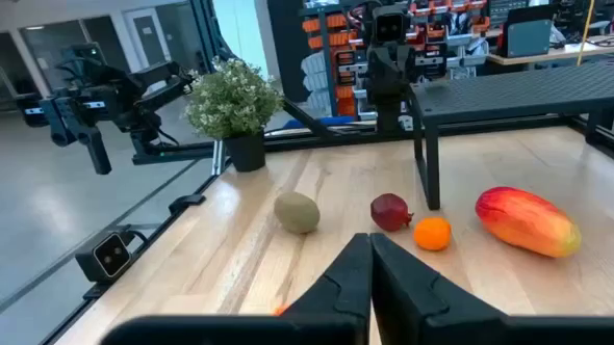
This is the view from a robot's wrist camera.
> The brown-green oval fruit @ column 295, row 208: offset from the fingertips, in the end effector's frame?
left: 6.3 cm, down: 12.5 cm, forward: 31.2 cm
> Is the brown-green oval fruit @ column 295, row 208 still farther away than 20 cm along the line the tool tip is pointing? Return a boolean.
true
